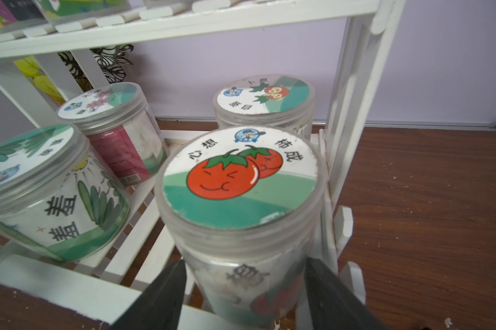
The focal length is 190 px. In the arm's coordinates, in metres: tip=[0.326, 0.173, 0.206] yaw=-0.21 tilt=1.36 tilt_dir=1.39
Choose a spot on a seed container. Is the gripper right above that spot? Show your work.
Seed container: at (240, 175)
Going straight down, the gripper lands at: (249, 272)
Error right in the picture ~ 0.002 m
Error up in the picture ~ 0.026 m
Picture right, in the arm's axes = (cos(yaw), sin(yaw)) = (cos(-0.21), sin(-0.21)) = (0.978, -0.208)
Picture up, in the arm's axes = (-sin(yaw), cos(yaw)) = (0.208, 0.978)
Move = error right * picture right + error up * picture up = 0.002 * (0.978, -0.208) + 0.026 * (0.208, 0.978) = (0.007, 0.025) m
New position = tip + move = (0.326, 0.173) + (0.007, 0.025) = (0.333, 0.198) m
Distance to move = sqrt(0.007**2 + 0.025**2) = 0.026 m
Lined up (within 0.02 m)? 0.026 >= 0.02, so no
